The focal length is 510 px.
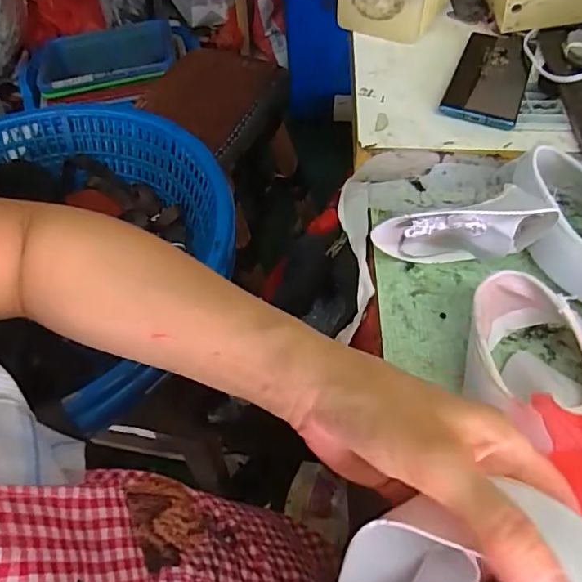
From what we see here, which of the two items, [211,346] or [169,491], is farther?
[169,491]

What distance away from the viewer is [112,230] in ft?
0.945

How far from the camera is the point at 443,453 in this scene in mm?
189

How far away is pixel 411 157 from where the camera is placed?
47.8 cm

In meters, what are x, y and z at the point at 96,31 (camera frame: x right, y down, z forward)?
(-0.653, -0.873, 1.555)

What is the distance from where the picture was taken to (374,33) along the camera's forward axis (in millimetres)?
572

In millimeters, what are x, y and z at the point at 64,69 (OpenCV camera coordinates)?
(-740, -731, 1535)

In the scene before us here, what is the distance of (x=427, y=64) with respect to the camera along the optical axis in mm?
539

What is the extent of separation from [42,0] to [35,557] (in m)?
2.002

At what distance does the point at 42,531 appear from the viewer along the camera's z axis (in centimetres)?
22.4

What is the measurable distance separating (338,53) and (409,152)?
111.4 centimetres

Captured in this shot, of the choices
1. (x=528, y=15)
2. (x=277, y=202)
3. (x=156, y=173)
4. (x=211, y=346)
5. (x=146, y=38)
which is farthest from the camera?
(x=146, y=38)

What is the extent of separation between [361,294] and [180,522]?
0.203 metres

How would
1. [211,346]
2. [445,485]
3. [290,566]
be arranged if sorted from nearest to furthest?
1. [445,485]
2. [211,346]
3. [290,566]

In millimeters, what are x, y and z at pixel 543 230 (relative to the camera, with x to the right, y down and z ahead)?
(198, -51, 404)

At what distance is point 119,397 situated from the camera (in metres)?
0.521

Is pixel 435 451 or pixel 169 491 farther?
pixel 169 491

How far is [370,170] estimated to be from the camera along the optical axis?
490mm

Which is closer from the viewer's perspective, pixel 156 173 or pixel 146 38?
pixel 156 173

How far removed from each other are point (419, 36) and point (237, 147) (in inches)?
15.98

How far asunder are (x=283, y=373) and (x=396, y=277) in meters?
0.217

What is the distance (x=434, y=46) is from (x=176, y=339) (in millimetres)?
497

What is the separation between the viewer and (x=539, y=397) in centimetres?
31.6
